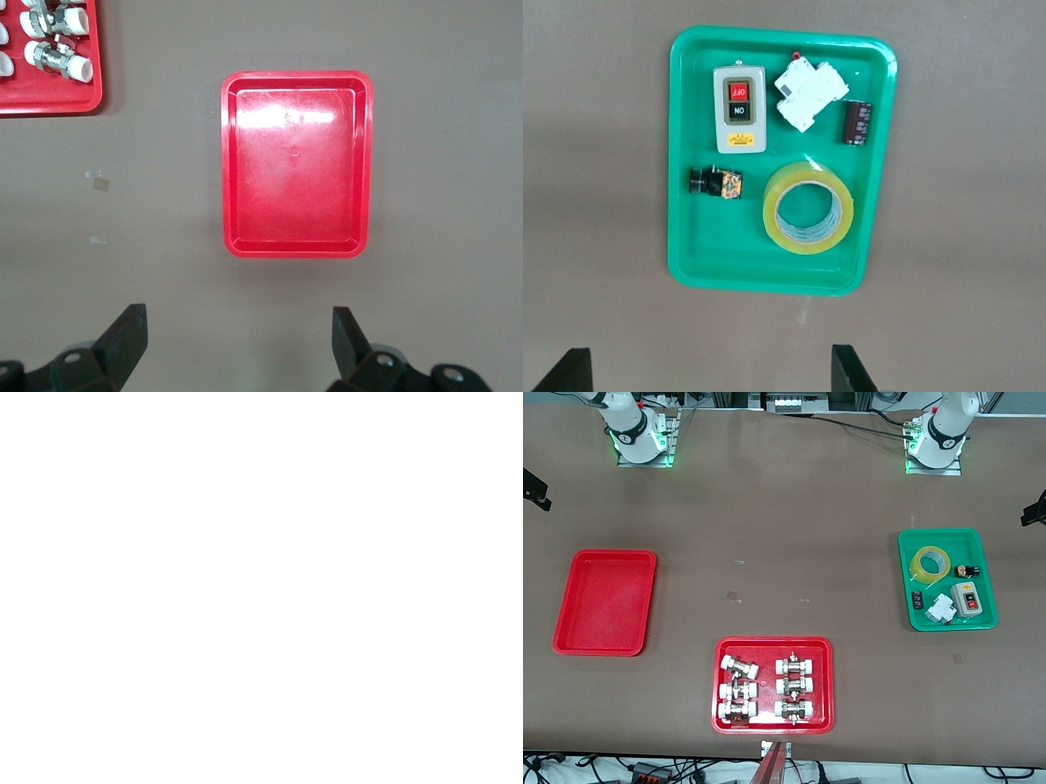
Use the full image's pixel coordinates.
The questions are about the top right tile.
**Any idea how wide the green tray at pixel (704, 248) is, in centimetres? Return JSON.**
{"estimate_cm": 26.3}

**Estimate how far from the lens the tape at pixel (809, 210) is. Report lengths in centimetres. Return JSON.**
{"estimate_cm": 54.5}

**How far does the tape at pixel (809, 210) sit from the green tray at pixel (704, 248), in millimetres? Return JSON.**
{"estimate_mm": 153}

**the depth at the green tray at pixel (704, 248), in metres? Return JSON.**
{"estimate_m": 0.565}

